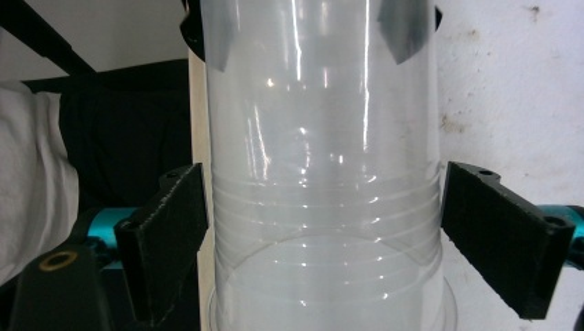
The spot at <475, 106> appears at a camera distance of 21.4 cm.
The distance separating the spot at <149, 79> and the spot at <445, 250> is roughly 46.2 cm.
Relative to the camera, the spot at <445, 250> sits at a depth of 19.6 cm.
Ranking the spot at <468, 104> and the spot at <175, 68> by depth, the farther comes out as the spot at <175, 68>.
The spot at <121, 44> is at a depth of 96.8 cm.
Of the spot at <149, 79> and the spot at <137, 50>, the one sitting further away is the spot at <137, 50>.
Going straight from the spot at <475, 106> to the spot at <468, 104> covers 0.5 cm.
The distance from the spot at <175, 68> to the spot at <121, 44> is 67.0 cm.
